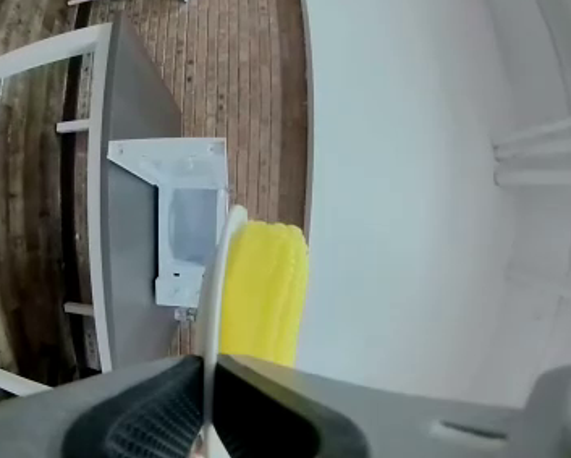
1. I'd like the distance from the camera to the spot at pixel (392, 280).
approximately 139.1 cm
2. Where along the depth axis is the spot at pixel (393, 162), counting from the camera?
approximately 131.1 cm
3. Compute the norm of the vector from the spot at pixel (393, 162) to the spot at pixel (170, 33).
approximately 141.9 cm
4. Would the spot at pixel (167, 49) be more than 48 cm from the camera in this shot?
yes
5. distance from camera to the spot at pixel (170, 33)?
approximately 108.4 cm
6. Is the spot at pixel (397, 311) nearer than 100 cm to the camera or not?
no
